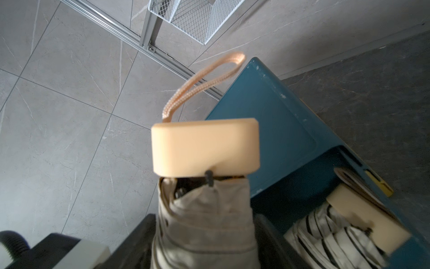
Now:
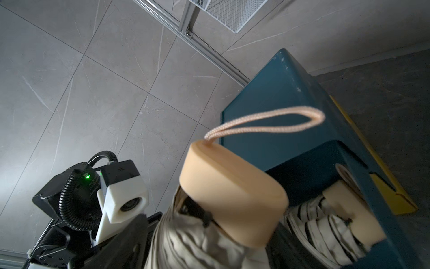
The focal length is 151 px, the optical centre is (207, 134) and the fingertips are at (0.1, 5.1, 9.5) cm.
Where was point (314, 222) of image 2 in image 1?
[331, 238]
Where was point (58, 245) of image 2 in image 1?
out of view
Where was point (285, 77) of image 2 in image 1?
[265, 84]
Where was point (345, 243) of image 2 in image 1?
[370, 257]
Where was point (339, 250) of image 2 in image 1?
[365, 266]
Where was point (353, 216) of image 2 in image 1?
[372, 224]
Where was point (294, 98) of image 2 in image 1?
[281, 104]
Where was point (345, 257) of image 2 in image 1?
out of view
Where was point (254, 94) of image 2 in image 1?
[234, 104]
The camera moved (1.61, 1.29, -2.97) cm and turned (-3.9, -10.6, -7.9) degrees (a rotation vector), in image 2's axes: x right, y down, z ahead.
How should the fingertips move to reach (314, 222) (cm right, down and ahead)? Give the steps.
Same point in image 1: (331, 238)
Lens distortion: small
With the camera's turn undone = (331, 238) rotated by (3.9, 10.6, 7.9) degrees = (359, 260)
Disparity in x = 359 - 314 = 45 px
Pixels from centre = 359 - 207 = 152 px
Depth = (focal length * move right - pixels from centre * move ahead) / disparity = (151 * 1.61 - 152 * (-2.97)) / 45 = (243.11 - (-451.44)) / 45 = 694.55 / 45 = 15.4 cm
Right of the camera: about 11.0 cm
Down from the camera: about 8.4 cm
From the fingertips = (right, down, depth) - fingertips = (11.0, 8.4, 15.4) - (0.1, 5.1, 9.5) = (10.9, 3.3, 5.9) cm
Between the fingers? no
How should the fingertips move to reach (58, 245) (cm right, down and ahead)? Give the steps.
Same point in image 1: out of view, so can't triangulate
Depth: about 20.5 cm
Right of the camera: about -20.2 cm
Down from the camera: about 14.1 cm
From the fingertips = (right, down, depth) - fingertips = (-20.2, 14.1, 20.5) - (0.1, 5.1, 9.5) = (-20.3, 9.0, 11.0) cm
Between the fingers? no
